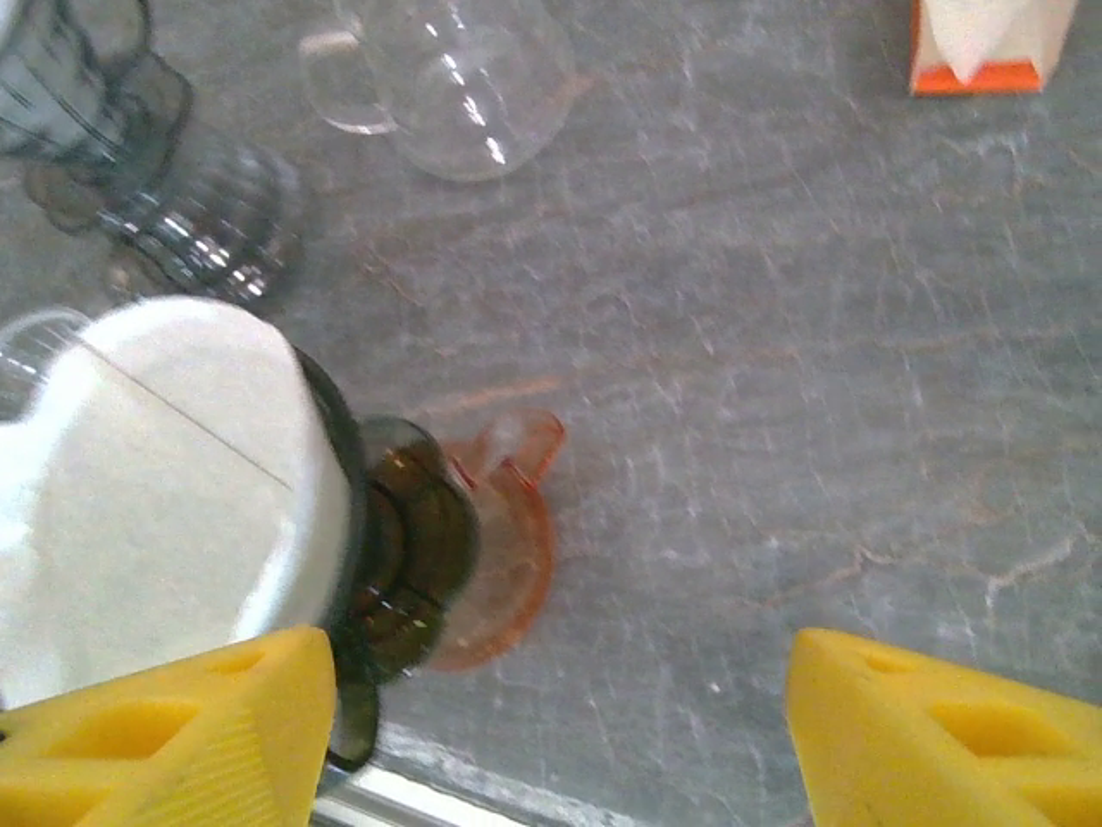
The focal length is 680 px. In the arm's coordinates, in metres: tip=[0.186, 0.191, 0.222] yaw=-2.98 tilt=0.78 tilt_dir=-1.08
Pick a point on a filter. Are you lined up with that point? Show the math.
Filter: pixel (154, 502)
Where the gripper would land, going straight down: (713, 619)
Gap right in the image ≈ -0.116 m
Gap up in the image ≈ 0.032 m
Image right, in the arm's axes = (cos(yaw), sin(yaw)) = (cos(-2.98), sin(-2.98)) = (-0.987, -0.161)
Image up, in the arm's axes = (-sin(yaw), cos(yaw)) = (0.161, -0.987)
Move = gap right × image right + gap up × image up = -0.116 × (-0.987, -0.161) + 0.032 × (0.161, -0.987) = (0.120, -0.013) m
Target = tip + move = (0.186, 0.191) + (0.120, -0.013) = (0.306, 0.178) m
Distance to move = √(0.120² + (-0.013)²) = 0.121 m
Lined up (within 0.02 m)? 0.121 ≥ 0.02, so no
